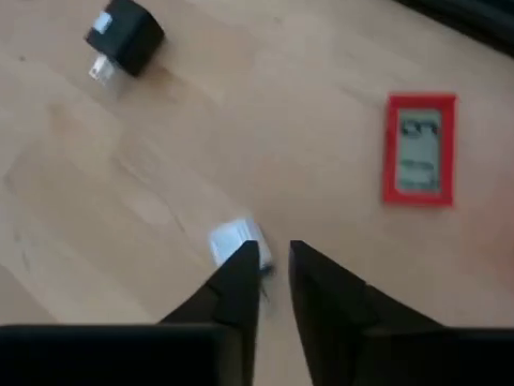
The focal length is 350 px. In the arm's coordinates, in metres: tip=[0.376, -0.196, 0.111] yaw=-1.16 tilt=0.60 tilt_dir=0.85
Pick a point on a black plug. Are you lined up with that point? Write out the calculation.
Black plug: pixel (125, 35)
Going straight down, the gripper lands at: (304, 256)
Gap right in the picture ≈ -0.102 m
Gap up in the picture ≈ 0.134 m
Picture right, in the arm's axes = (cos(yaw), sin(yaw)) = (cos(-1.16), sin(-1.16)) = (0.399, -0.917)
Picture up, in the arm's axes = (-sin(yaw), cos(yaw)) = (0.917, 0.399)
Move = gap right · picture right + gap up · picture up = -0.102 · (0.399, -0.917) + 0.134 · (0.917, 0.399) = (0.082, 0.147) m
Goal = tip + move = (0.376, -0.196) + (0.082, 0.147) = (0.458, -0.049) m
Distance to move = √(0.082² + 0.147²) = 0.168 m
Lined up (within 0.02 m)? 0.168 ≥ 0.02, so no
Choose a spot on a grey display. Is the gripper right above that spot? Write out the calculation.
Grey display: pixel (419, 165)
Going straight down, the gripper lands at: (304, 256)
Gap right in the picture ≈ 0.062 m
Gap up in the picture ≈ 0.048 m
Picture right, in the arm's axes = (cos(yaw), sin(yaw)) = (cos(-1.16), sin(-1.16)) = (0.399, -0.917)
Picture up, in the arm's axes = (-sin(yaw), cos(yaw)) = (0.917, 0.399)
Move = gap right · picture right + gap up · picture up = 0.062 · (0.399, -0.917) + 0.048 · (0.917, 0.399) = (0.069, -0.038) m
Goal = tip + move = (0.376, -0.196) + (0.069, -0.038) = (0.445, -0.234) m
Distance to move = √(0.069² + (-0.038)²) = 0.079 m
Lined up (within 0.02 m)? 0.079 ≥ 0.02, so no
